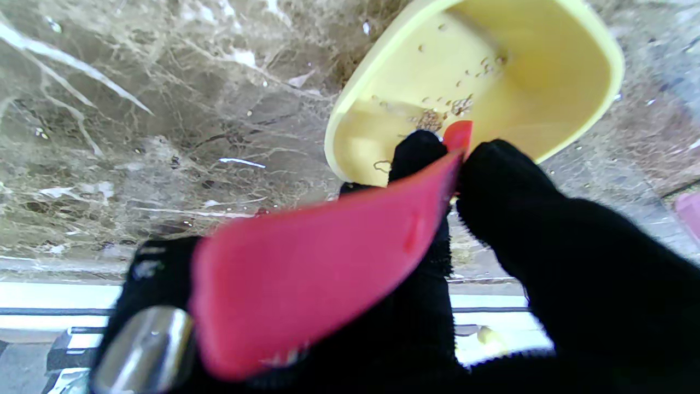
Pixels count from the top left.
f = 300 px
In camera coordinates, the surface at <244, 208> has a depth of 21.4 cm.
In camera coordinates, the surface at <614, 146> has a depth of 19.0 cm.
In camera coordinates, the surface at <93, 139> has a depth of 15.1 cm.
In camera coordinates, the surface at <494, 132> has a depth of 14.1 cm.
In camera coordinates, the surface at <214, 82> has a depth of 13.1 cm.
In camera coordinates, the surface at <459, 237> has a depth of 29.2 cm.
